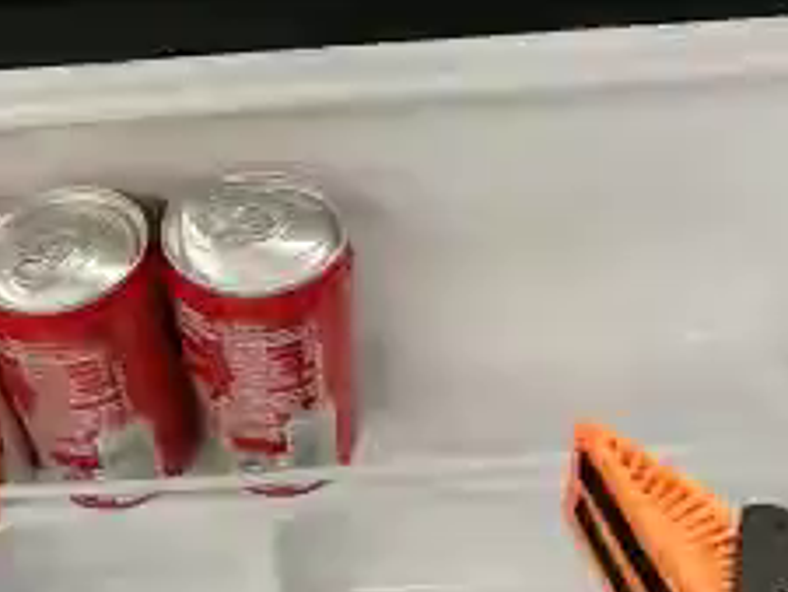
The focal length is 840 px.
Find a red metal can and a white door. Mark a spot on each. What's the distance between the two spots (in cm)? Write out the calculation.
Red metal can: pixel (267, 331), depth ≈ 23.0 cm
White door: pixel (695, 183), depth ≈ 26.7 cm
Gap in the image plane ≈ 14.3 cm
Depth gap = 26.7 − 23.0 = 3.7 cm
Straight-line distance = √(gap in the image plane² + depth gap²) = √(14.3² + 3.7²) = 14.8 cm
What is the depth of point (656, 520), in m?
0.145
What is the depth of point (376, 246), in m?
0.281
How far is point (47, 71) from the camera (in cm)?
23.6
